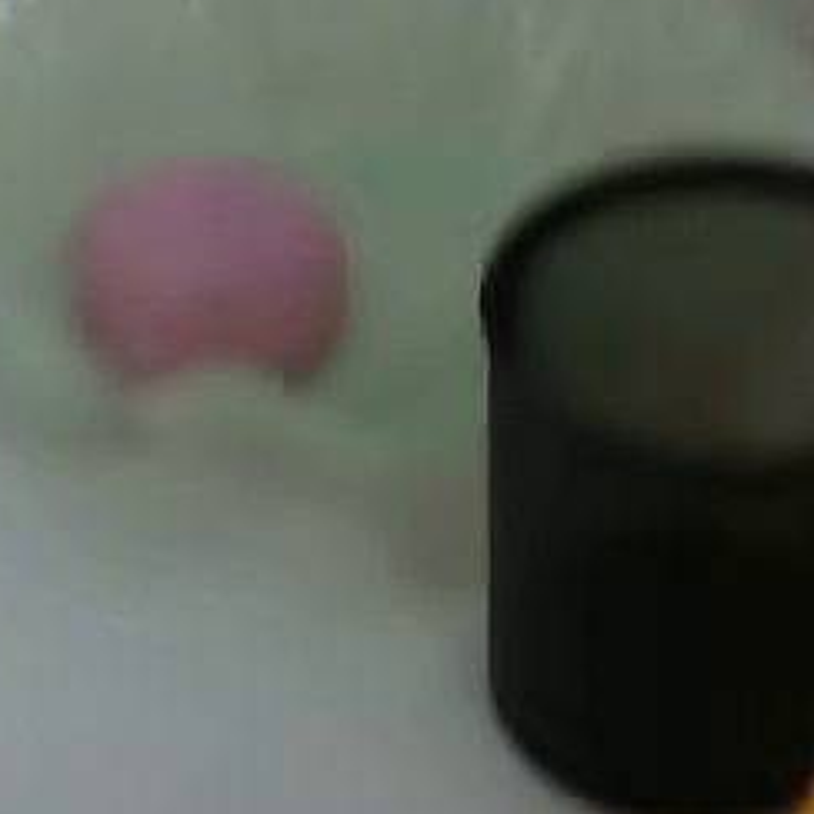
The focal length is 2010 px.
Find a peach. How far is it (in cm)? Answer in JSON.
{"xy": [205, 265], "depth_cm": 44.1}
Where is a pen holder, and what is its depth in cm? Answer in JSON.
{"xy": [738, 485], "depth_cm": 30.8}
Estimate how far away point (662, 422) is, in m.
0.392
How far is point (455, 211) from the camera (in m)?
0.511
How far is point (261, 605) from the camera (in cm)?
42.9
